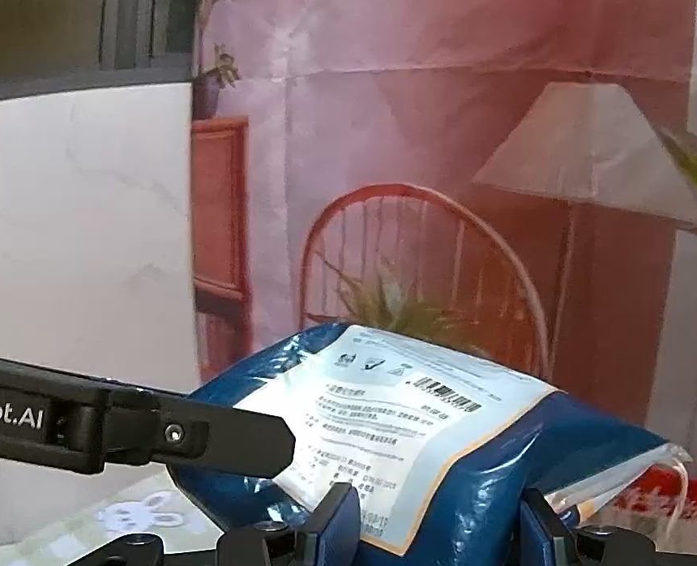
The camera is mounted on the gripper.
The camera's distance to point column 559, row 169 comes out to 58.4 centimetres.
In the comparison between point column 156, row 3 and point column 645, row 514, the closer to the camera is point column 645, row 514.
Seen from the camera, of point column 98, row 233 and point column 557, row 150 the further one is point column 98, row 233.
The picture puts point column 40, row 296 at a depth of 115.9 centimetres.
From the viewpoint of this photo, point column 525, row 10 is 58.6 centimetres away.
